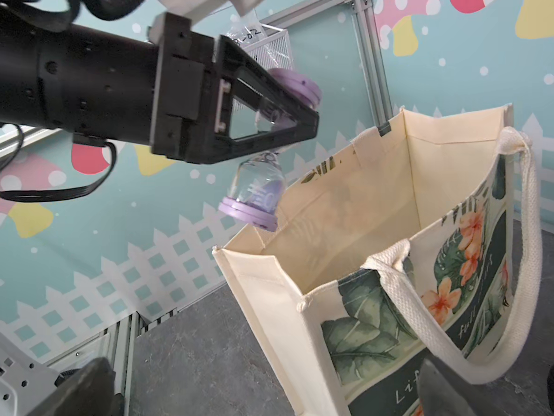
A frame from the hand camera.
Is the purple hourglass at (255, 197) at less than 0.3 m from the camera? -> yes
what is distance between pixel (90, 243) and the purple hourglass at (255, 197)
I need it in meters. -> 0.577 m
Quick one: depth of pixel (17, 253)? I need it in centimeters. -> 60.1 cm
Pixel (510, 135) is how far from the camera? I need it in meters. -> 0.261 m
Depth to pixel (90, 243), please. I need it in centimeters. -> 64.4 cm
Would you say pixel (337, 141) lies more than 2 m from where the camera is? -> no
